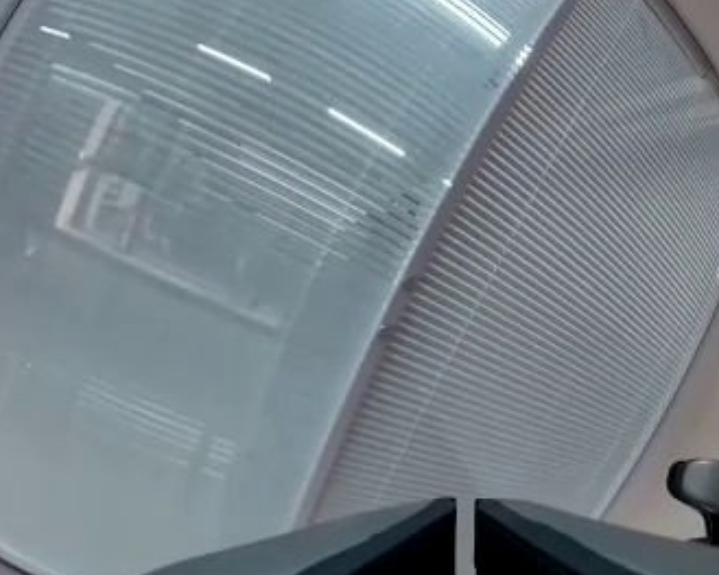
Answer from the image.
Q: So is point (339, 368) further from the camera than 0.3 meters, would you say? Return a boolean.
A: True
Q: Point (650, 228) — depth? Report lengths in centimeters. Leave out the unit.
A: 73.3
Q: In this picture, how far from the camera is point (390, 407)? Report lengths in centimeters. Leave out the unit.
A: 71.6
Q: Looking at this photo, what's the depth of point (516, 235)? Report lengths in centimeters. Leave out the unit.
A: 69.7
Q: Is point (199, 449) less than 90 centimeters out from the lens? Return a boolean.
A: True
